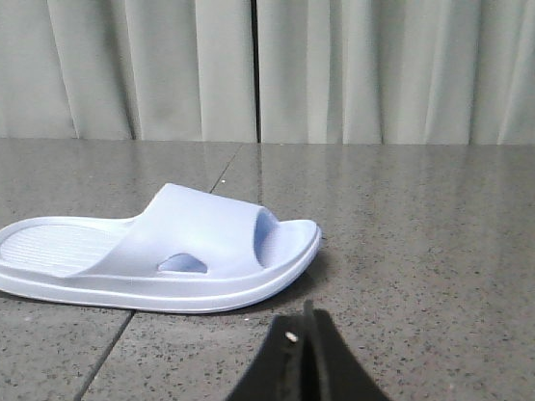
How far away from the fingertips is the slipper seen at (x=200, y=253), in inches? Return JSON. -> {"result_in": 7.8}
